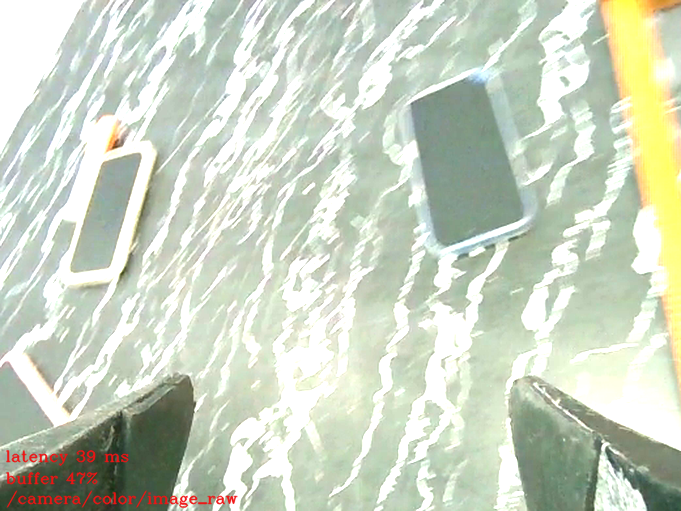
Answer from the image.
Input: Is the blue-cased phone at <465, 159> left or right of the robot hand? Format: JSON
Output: {"answer": "right"}
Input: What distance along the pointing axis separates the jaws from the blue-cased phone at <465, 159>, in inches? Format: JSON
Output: {"answer_in": 10.6}
